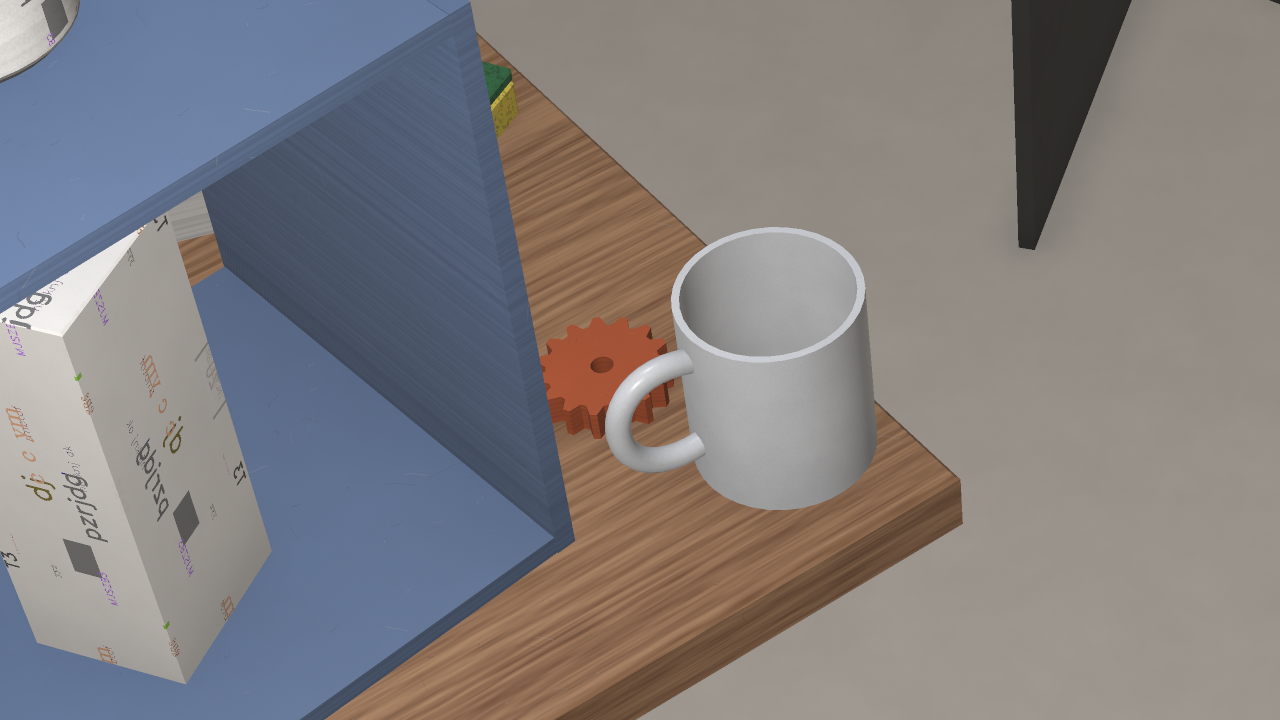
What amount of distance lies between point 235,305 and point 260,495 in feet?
0.369

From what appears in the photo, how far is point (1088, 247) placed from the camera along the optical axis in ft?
7.979

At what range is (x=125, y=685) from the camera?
108.8 cm

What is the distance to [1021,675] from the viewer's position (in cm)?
212.4

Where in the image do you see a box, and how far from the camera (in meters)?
(122,464), 1.008 meters

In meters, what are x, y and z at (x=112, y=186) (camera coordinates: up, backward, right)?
(0.053, -0.895, -0.162)

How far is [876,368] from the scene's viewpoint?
7.745ft

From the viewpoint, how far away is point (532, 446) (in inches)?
42.60

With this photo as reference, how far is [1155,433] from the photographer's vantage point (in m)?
2.276

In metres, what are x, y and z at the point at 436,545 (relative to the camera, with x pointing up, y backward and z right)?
(-0.071, -1.120, -0.078)

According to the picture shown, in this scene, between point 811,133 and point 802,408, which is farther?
point 811,133

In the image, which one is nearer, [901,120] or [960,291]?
[960,291]

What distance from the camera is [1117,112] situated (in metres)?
2.548

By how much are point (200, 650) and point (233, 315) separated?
186 mm

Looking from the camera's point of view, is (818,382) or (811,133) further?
(811,133)

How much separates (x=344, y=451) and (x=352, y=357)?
0.143 ft

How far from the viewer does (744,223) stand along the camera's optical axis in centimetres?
250.1

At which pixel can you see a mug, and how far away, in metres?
[770,404], 1.082 metres

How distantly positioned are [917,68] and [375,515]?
5.121 ft
